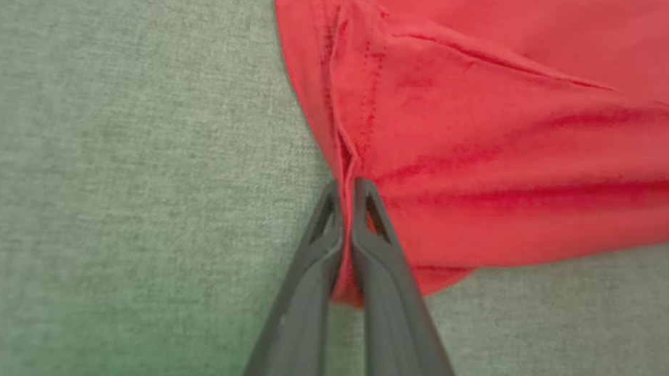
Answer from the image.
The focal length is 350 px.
Not the pixel distance, the real one: how far is pixel x=238, y=64 from pixel x=254, y=368, in inches? Tell me briefly.
Answer: Around 3.5 inches.
Where along the depth axis is pixel x=228, y=193, counting from the camera, in inches? Tell me briefly.
Answer: Its depth is about 3.9 inches.
Does the gap between the lens and pixel x=238, y=64 exceed 2 inches? (Y/N)
Answer: Y.
